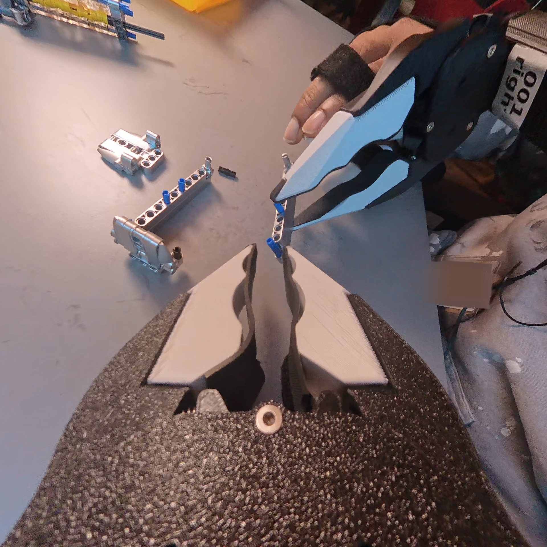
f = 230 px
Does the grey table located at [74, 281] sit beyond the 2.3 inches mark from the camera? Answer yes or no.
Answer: yes
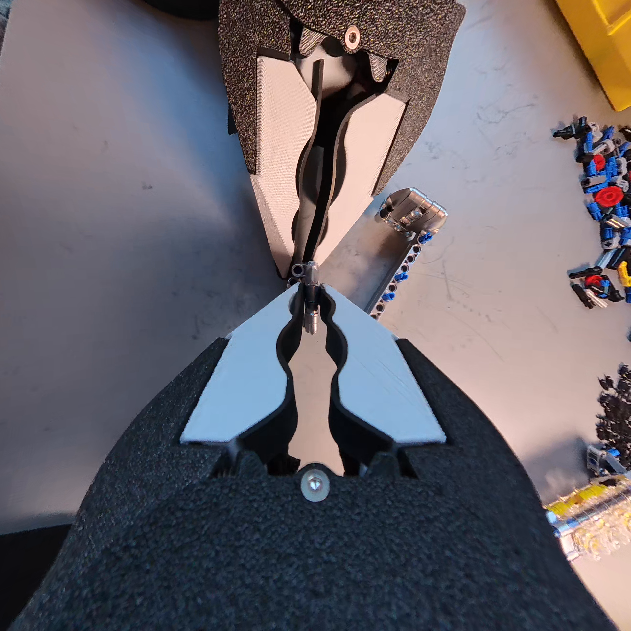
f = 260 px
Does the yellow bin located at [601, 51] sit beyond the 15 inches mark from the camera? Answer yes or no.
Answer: no
